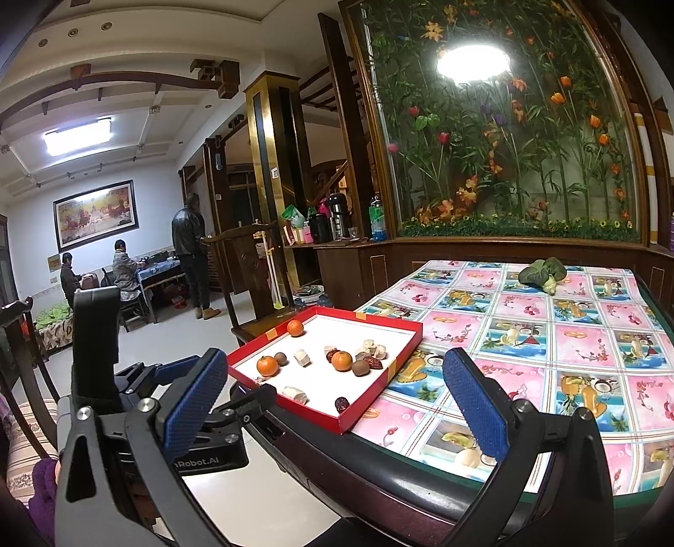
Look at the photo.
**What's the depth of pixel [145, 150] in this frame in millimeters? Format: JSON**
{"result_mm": 3406}

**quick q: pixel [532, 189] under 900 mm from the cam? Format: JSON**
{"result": false}

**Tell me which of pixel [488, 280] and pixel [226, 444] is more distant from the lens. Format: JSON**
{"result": "pixel [488, 280]"}

